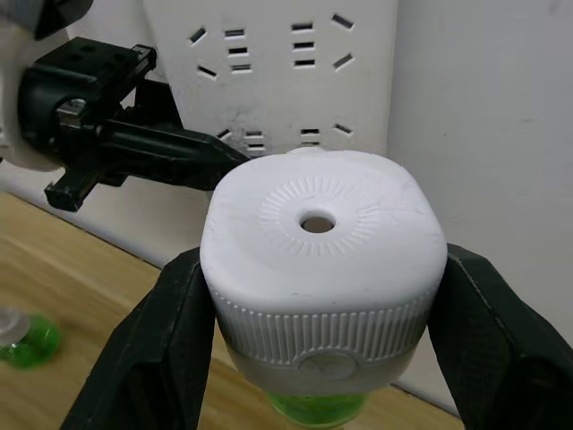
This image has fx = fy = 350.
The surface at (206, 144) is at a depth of 0.15 m.
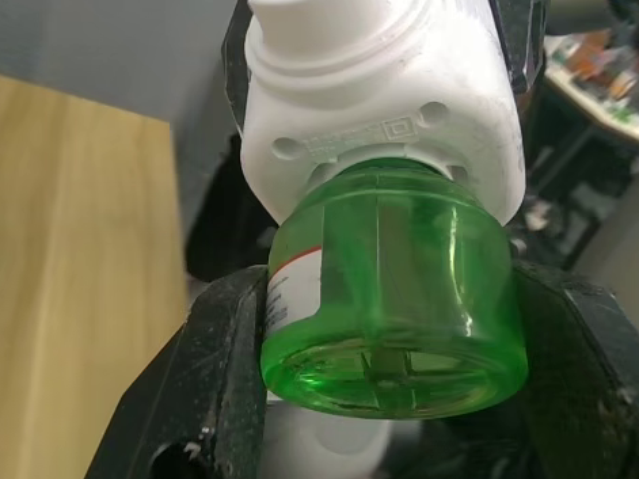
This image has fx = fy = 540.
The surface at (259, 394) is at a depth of 0.08 m.
